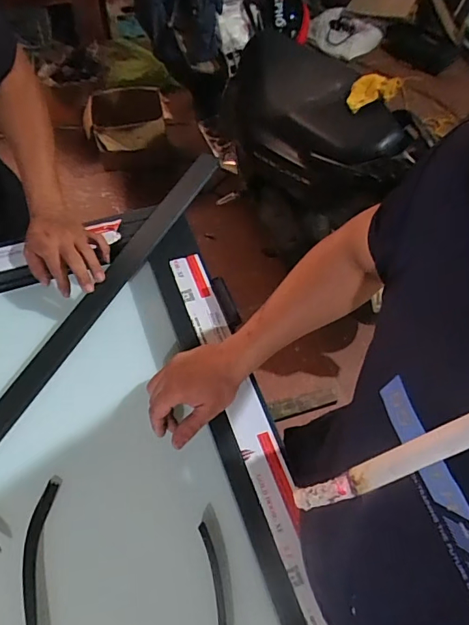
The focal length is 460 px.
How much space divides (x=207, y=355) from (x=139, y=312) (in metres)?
0.173

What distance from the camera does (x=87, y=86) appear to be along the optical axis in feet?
7.230

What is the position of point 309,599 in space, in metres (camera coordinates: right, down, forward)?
(0.088, 0.336, 0.531)

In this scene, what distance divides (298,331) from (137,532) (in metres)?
0.338

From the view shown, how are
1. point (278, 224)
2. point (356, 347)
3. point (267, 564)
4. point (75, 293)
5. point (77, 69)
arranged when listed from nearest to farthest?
point (267, 564), point (75, 293), point (278, 224), point (356, 347), point (77, 69)

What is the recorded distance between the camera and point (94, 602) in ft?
1.817

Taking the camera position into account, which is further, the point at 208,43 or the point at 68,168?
the point at 68,168

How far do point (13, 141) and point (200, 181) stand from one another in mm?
313

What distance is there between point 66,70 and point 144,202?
706mm

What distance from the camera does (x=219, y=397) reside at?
2.019ft

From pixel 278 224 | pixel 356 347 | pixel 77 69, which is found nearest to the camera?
pixel 278 224

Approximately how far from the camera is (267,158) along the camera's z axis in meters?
1.310

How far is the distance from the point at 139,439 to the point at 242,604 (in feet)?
0.819

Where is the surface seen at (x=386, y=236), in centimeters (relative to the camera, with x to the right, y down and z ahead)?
(12.8, -6.4, 38.2)

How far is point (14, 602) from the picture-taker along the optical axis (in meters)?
0.561

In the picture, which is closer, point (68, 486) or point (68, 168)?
point (68, 486)

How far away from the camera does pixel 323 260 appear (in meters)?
0.557

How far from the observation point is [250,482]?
1.994 feet

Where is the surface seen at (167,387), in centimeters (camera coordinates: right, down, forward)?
(-8.9, 10.0, 60.6)

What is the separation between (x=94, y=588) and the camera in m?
0.560

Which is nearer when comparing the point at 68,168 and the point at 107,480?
the point at 107,480

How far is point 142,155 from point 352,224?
5.770 feet

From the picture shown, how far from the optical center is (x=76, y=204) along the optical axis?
203.8 cm
